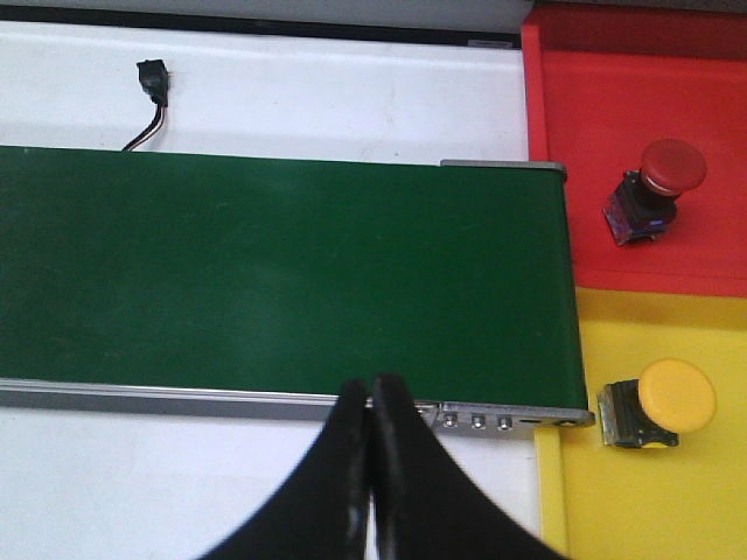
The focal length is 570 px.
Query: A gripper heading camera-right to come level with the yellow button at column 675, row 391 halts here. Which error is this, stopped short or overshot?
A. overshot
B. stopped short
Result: B.
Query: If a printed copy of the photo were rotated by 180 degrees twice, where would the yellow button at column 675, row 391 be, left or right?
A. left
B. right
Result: B.
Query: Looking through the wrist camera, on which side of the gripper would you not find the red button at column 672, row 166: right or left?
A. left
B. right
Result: A.
